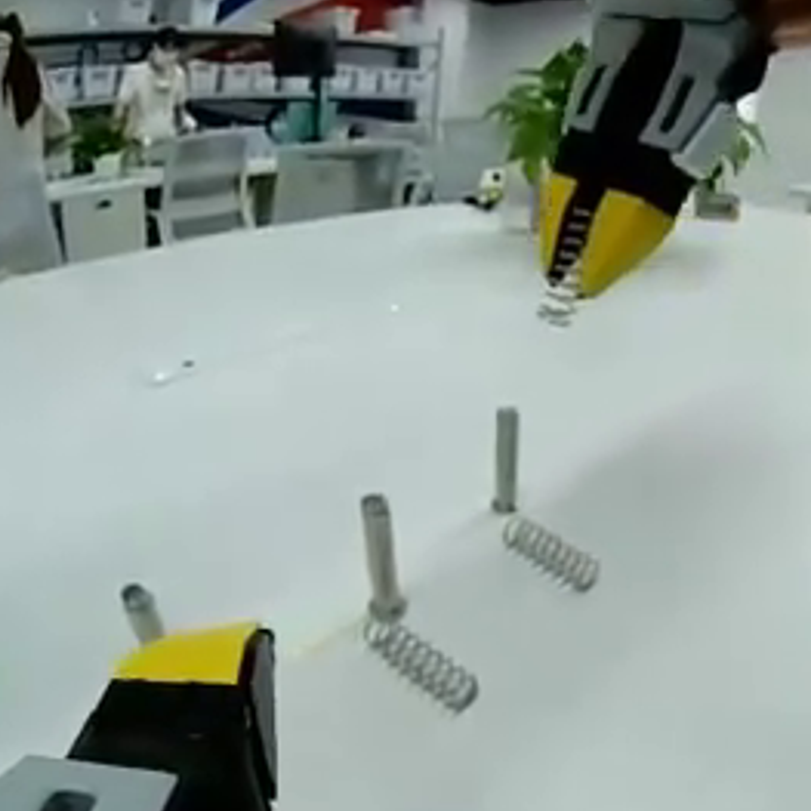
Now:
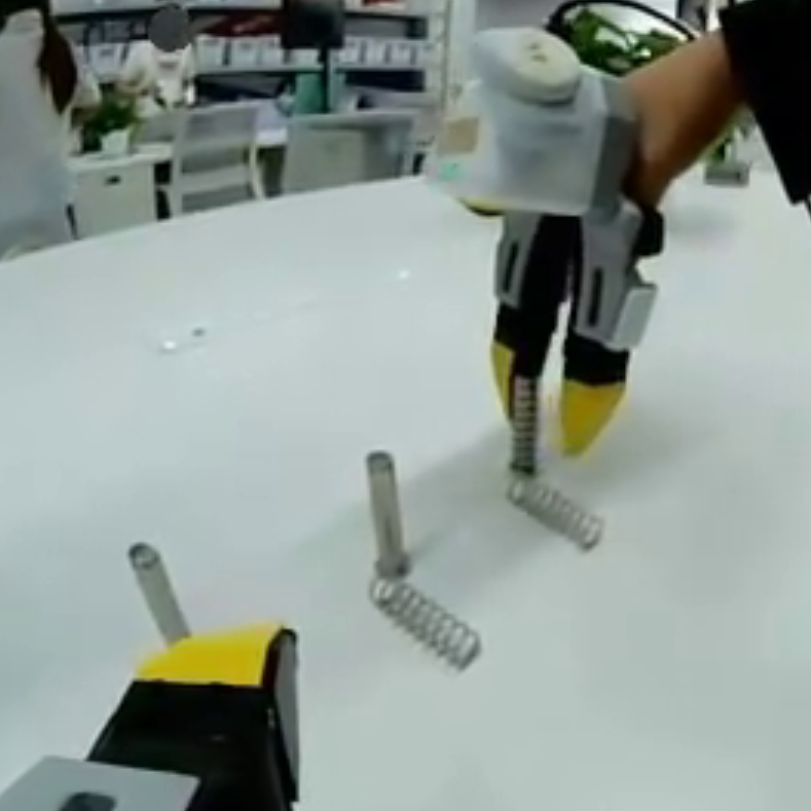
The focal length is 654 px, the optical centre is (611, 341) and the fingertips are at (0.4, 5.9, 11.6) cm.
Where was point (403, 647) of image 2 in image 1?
[399, 690]
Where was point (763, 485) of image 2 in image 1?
[758, 521]
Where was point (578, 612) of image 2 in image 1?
[574, 652]
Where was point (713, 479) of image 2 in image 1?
[708, 513]
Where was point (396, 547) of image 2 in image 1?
[390, 589]
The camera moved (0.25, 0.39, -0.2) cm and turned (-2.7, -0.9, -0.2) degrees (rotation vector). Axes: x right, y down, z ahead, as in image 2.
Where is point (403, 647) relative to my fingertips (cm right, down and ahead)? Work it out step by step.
In image 1: (399, 690)
Lens distortion: too large to triangulate
Depth ≈ 22.4 cm
Right of the camera ≈ -8.0 cm
Down from the camera ≈ 11.8 cm
Offset = (right, down, depth) − fingertips = (-8.0, 11.8, 22.4) − (0.4, 5.9, 11.6) = (-8.4, 5.9, 10.8) cm
Between the fingers? no
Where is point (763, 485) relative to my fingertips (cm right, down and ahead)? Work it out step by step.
In image 1: (758, 521)
Lens distortion: small
Corrected for the turn = (758, 521) rotated by (2.7, 0.9, 0.2) degrees = (766, 489)
Disparity in y = 489 − 485 = 4 px, too small to triangulate
Depth ≈ 35.4 cm
Right of the camera ≈ 8.5 cm
Down from the camera ≈ 8.1 cm
Offset = (right, down, depth) − fingertips = (8.5, 8.1, 35.4) − (0.4, 5.9, 11.6) = (8.1, 2.2, 23.8) cm
Between the fingers? no
